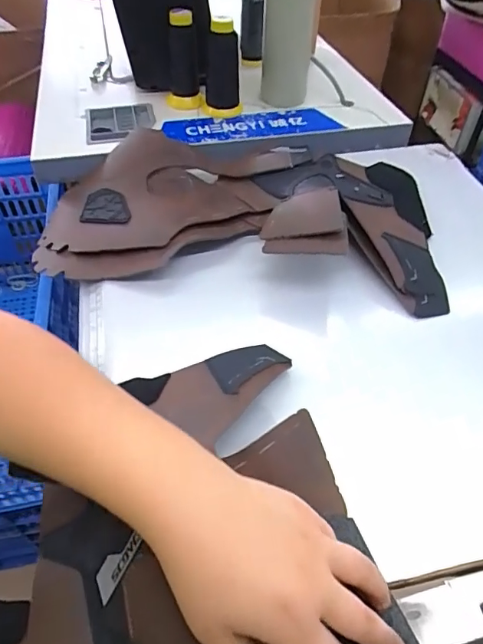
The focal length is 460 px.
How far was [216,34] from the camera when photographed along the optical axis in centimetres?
60.1

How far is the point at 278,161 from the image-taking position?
0.58 m

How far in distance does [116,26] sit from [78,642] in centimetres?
77.1

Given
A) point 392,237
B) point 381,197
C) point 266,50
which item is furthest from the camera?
point 266,50

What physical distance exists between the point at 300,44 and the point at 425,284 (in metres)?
0.46

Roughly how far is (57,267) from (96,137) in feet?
0.72

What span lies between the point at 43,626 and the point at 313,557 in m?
0.17

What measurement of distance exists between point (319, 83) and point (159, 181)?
12.59 inches

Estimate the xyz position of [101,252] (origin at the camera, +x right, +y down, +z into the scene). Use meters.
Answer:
(-0.146, -0.072, 0.480)

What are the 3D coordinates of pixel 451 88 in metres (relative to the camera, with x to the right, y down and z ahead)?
(0.695, -0.773, 1.526)

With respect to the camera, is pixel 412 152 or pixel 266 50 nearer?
pixel 412 152

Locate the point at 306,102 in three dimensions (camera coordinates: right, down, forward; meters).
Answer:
(0.098, -0.333, 0.697)

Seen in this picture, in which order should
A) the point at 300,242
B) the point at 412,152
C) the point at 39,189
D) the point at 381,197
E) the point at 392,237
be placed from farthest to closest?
the point at 39,189, the point at 412,152, the point at 381,197, the point at 392,237, the point at 300,242

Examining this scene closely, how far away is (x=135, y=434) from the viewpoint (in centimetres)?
26.4

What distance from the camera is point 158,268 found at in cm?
46.4

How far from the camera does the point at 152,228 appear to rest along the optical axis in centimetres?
48.7

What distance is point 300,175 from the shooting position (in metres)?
0.55

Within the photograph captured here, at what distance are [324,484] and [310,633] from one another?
0.11 m

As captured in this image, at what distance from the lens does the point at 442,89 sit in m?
1.57

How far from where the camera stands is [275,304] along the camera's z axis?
1.582 feet

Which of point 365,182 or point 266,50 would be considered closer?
point 365,182

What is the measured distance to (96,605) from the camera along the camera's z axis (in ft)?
0.92
